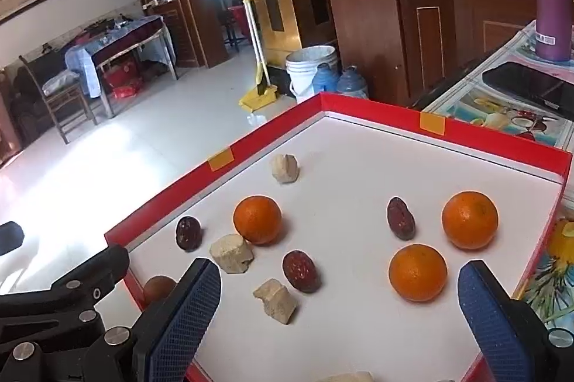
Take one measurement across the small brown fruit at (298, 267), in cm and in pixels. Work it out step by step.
Real span: about 2.7 cm
Edge pixels: (289, 252), (313, 292)
Span in the image = sqrt((313 - 289)^2 + (292 - 252)^2) = 47 px
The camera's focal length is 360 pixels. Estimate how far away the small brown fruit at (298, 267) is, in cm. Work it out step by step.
Distance = focal length * real span / span in the image = 360 * 2.7 / 47 = 20.7 cm
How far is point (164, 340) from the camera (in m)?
0.07
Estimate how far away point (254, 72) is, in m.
3.03
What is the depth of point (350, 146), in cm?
32.7
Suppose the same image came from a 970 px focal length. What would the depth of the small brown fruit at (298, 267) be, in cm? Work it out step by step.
Distance = focal length * real span / span in the image = 970 * 2.7 / 47 = 55.7 cm
